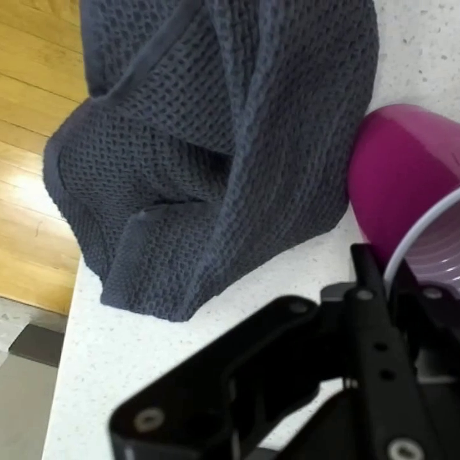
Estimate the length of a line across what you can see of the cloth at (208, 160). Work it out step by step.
True size ~ 15.5 cm
Endpoints: (44, 160), (347, 160)
Apparent size = 347 - 44 = 303 px
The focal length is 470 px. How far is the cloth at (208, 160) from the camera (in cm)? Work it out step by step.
Distance from the camera = focal length * true size / apparent size = 470 * 15.5 / 303 = 24.0 cm
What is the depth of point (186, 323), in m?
0.33
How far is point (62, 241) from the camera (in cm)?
132.2
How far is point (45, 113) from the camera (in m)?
1.14
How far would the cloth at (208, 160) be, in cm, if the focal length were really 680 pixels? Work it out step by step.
Distance from the camera = focal length * true size / apparent size = 680 * 15.5 / 303 = 34.8 cm
